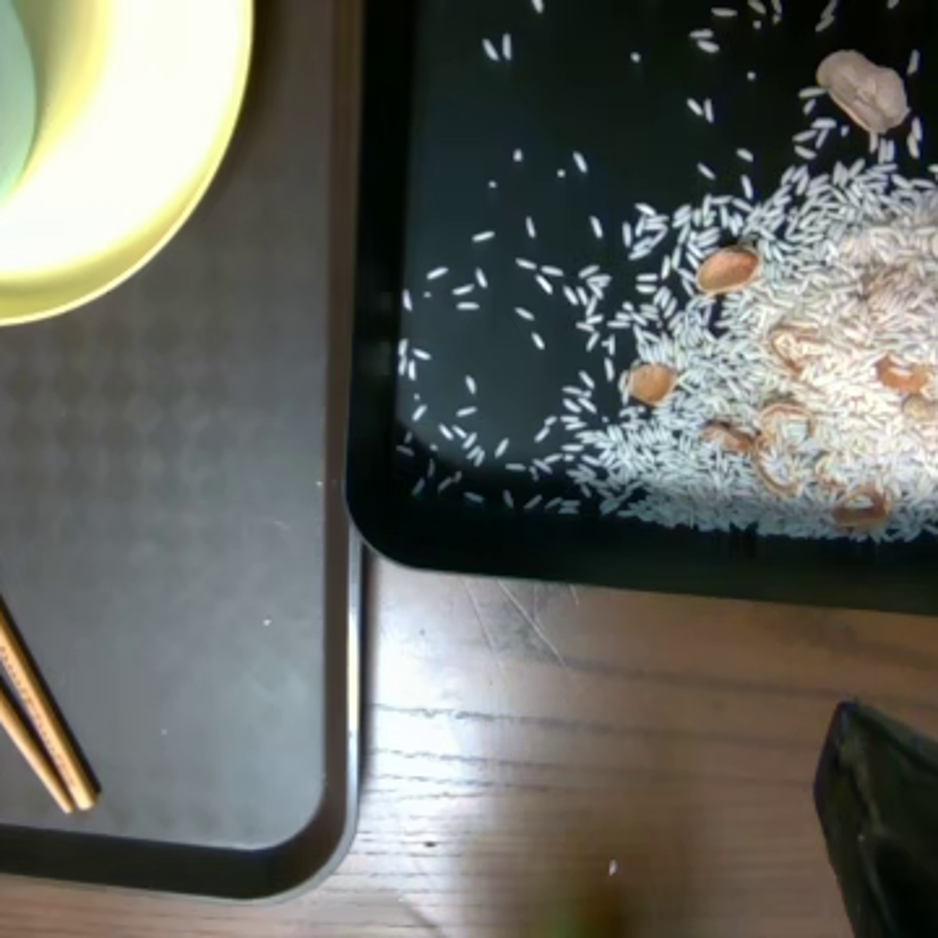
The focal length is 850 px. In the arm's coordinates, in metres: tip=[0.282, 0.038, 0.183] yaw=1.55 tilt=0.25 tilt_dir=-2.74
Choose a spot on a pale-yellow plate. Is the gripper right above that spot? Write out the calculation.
Pale-yellow plate: pixel (142, 61)
Where the gripper would land: (453, 453)
Offset right in the image ~ -0.100 m
Offset up in the image ~ 0.123 m
Image right, in the arm's axes = (cos(yaw), sin(yaw)) = (cos(1.55), sin(1.55)) = (0.021, 1.000)
Image up, in the arm's axes = (-sin(yaw), cos(yaw)) = (-1.000, 0.021)
Move = offset right * image right + offset up * image up = -0.100 * (0.021, 1.000) + 0.123 * (-1.000, 0.021) = (-0.125, -0.097) m
Goal = tip + move = (0.282, 0.038) + (-0.125, -0.097) = (0.157, -0.059) m
Distance to move = sqrt((-0.125)**2 + (-0.097)**2) = 0.158 m
Lined up (within 0.02 m)? 0.158 >= 0.02, so no
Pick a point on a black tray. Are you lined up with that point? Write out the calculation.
Black tray: pixel (569, 100)
Where the gripper would land: (453, 453)
Offset right in the image ~ 0.032 m
Offset up in the image ~ 0.110 m
Image right, in the arm's axes = (cos(yaw), sin(yaw)) = (cos(1.55), sin(1.55)) = (0.021, 1.000)
Image up, in the arm's axes = (-sin(yaw), cos(yaw)) = (-1.000, 0.021)
Move = offset right * image right + offset up * image up = 0.032 * (0.021, 1.000) + 0.110 * (-1.000, 0.021) = (-0.109, 0.034) m
Goal = tip + move = (0.282, 0.038) + (-0.109, 0.034) = (0.173, 0.072) m
Distance to move = sqrt((-0.109)**2 + 0.034**2) = 0.114 m
Lined up (within 0.02 m)? 0.114 >= 0.02, so no
